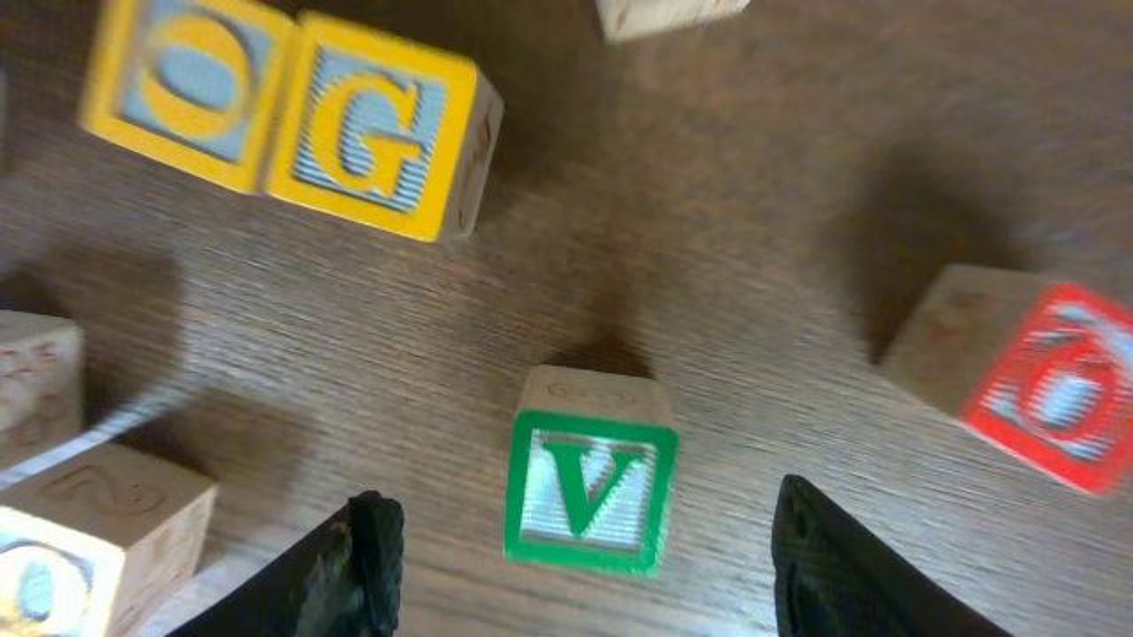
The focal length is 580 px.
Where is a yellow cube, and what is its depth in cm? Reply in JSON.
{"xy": [392, 117], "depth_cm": 10.0}
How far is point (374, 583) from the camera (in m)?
0.087
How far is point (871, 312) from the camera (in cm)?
13.5
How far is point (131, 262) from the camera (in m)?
0.139
